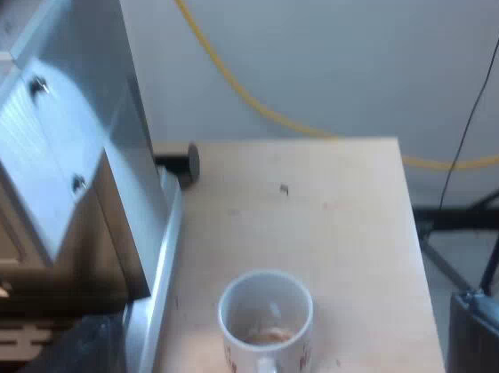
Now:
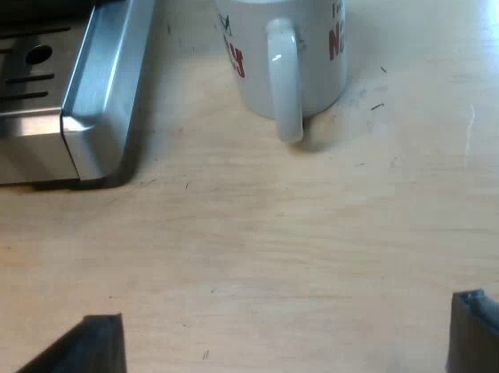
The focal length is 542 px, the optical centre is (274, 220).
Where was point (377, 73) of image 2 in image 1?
[334, 364]
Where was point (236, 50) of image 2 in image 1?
[232, 362]
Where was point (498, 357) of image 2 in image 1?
on the gripper
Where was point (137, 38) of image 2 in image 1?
[156, 328]
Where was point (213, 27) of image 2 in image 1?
[211, 309]
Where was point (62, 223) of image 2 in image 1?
out of view
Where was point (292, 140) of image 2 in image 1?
out of view
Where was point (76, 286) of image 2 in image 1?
out of view
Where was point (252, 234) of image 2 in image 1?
out of view
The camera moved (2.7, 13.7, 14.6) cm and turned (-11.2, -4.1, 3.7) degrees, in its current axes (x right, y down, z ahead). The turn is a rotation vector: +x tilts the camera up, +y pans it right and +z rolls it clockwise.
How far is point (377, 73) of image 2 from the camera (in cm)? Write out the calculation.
Match in image 1: (334, 364)
Lens distortion: small
Corrected for the turn = (334, 364) rotated by (11.2, 4.1, -3.7) degrees = (377, 251)
Shift in y = 251 − 73 = 178 px
Pixels from centre = 251 − 220 = 31 px
Depth = (focal length × move down − pixels from centre × move ahead) / shift = (542 × 13.7 − 31 × 14.6) / 178 = (7425.4 − 452.6) / 178 = 6972.8 / 178 = 39.2 cm
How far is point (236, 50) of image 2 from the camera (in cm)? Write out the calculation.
Match in image 1: (232, 362)
Lens distortion: small
Corrected for the turn = (232, 362) rotated by (11.2, 4.1, -3.7) degrees = (277, 254)
Shift in y = 254 − 50 = 204 px
Pixels from centre = 254 − 220 = 34 px
Depth = (focal length × move down − pixels from centre × move ahead) / shift = (542 × 13.7 − 34 × 14.6) / 204 = (7425.4 − 496.4) / 204 = 6929 / 204 = 34.0 cm
